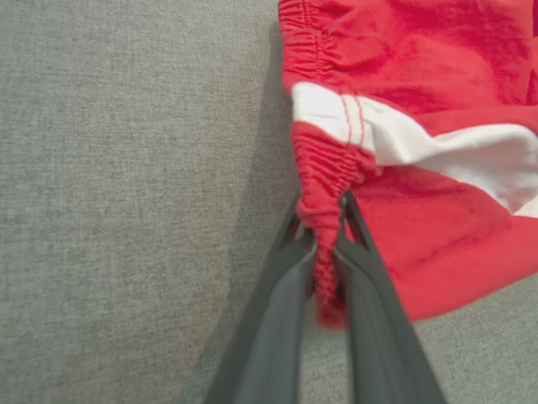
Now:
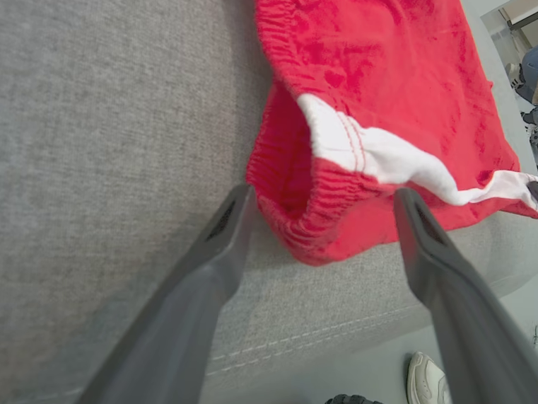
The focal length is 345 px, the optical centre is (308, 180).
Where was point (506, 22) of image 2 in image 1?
out of view
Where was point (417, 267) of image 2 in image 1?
on the gripper
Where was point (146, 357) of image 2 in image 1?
on the gripper
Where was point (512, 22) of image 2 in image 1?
out of view
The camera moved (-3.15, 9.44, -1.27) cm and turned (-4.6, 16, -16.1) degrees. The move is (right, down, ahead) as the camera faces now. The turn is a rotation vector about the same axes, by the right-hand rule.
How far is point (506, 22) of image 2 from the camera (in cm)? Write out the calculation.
In image 1: out of view, so can't triangulate
Depth ≈ 300.2 cm
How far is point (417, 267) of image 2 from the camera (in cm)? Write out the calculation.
In image 1: it moves with the camera, so can't triangulate
Depth ≈ 8.0 cm
